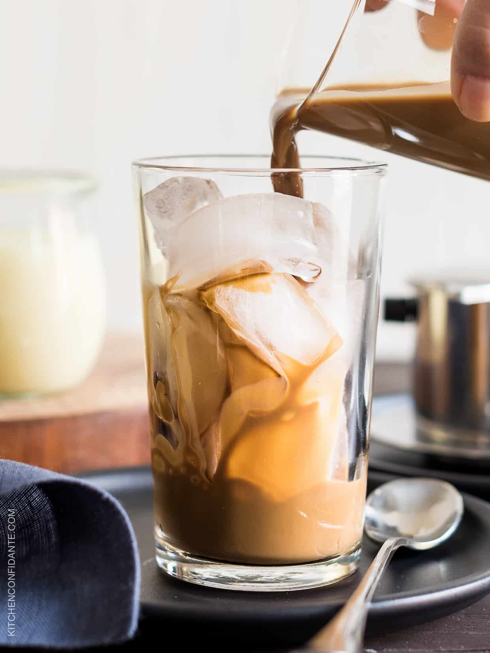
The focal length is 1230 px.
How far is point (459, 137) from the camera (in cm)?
36.5
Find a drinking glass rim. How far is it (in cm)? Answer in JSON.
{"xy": [259, 172], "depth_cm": 32.8}
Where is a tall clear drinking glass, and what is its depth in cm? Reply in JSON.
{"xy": [261, 365], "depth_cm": 33.7}
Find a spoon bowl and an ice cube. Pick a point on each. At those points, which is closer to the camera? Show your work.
Spoon bowl: pixel (413, 512), depth: about 39.8 cm
Ice cube: pixel (257, 241), depth: about 33.4 cm
Compare the depths: 33.4 < 39.8
Answer: ice cube
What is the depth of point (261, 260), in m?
0.335
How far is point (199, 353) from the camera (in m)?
0.341
